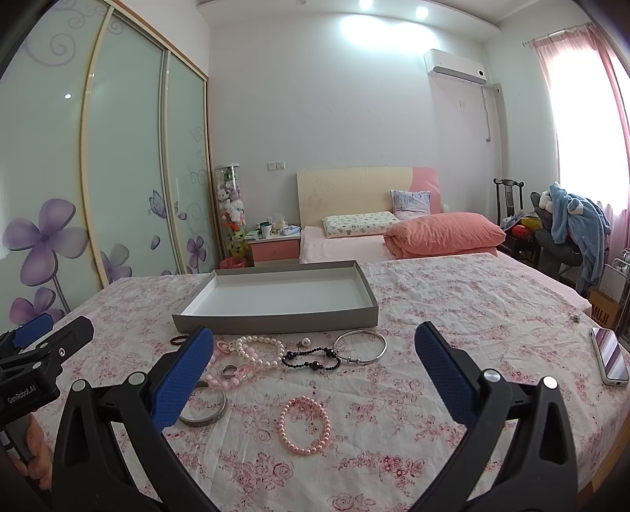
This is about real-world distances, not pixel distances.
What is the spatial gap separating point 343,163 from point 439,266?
6.460 feet

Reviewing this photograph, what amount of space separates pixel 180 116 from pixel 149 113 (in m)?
0.438

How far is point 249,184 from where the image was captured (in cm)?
230.0

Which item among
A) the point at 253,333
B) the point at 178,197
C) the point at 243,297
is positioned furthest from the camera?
the point at 178,197

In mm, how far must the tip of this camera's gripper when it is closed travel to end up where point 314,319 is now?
206

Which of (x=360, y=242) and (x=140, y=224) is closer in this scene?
(x=140, y=224)

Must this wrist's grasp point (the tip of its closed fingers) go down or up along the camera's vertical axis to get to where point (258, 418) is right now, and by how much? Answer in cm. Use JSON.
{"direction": "down", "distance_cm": 12.5}

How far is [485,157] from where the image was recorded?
2.234m

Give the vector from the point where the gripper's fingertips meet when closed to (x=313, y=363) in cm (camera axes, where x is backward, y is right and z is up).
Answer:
(-13.6, -0.3, -8.9)

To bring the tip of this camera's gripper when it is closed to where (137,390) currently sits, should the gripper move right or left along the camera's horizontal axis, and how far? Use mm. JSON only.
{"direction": "left", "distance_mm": 57}

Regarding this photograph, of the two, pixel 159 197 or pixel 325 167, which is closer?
pixel 159 197

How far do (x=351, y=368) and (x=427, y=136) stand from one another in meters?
2.649

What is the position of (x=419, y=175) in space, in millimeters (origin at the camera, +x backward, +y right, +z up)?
(-2238, 1070, 825)

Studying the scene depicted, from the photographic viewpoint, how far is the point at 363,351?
0.290m

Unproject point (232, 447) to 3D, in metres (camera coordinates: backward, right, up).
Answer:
(-0.162, -0.075, -0.175)

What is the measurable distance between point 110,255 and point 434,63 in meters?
3.254

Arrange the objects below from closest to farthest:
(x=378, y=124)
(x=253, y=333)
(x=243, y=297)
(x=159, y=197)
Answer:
(x=253, y=333) < (x=243, y=297) < (x=159, y=197) < (x=378, y=124)

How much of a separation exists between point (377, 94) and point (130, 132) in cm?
223.4

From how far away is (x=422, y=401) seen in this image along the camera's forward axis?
19.8 centimetres

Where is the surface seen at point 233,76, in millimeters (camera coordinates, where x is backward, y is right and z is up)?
(-1933, -854, 1879)

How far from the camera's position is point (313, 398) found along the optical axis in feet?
0.731

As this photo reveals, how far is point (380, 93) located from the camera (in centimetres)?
203.7

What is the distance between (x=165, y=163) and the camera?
1.386 metres

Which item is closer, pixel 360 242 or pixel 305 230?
pixel 360 242

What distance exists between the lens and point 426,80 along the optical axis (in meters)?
1.969

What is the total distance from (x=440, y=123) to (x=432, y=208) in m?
0.997

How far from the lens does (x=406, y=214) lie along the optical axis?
7.006 feet
